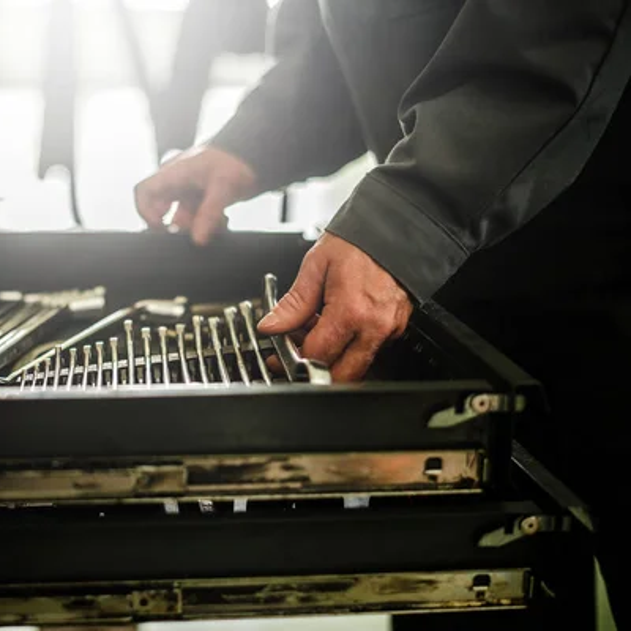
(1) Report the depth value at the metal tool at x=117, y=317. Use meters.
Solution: 1.37
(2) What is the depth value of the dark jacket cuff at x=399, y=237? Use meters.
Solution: 1.15
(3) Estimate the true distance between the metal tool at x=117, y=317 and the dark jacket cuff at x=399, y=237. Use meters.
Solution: 0.33
